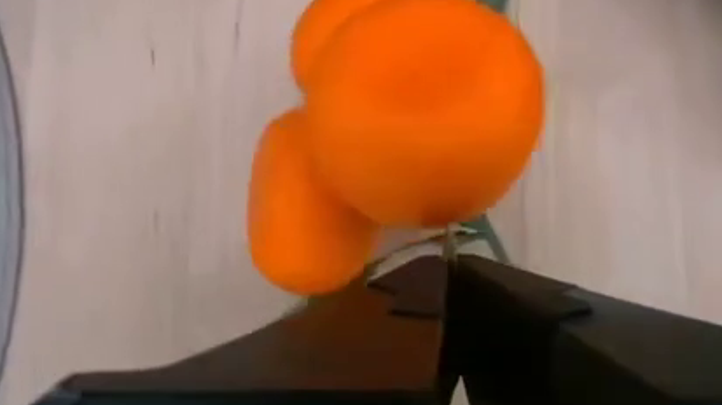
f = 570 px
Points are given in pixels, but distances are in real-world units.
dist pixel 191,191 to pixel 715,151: 16.3 centimeters
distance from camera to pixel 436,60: 9.3 centimeters
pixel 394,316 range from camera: 6.5 centimeters
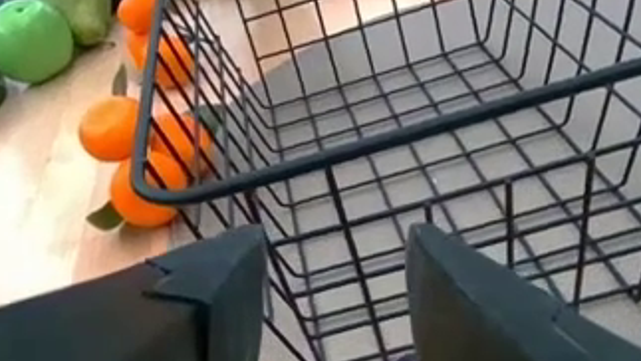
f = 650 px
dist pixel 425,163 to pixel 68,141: 28.5 centimeters
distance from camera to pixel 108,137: 35.1 centimeters
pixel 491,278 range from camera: 8.9 centimeters
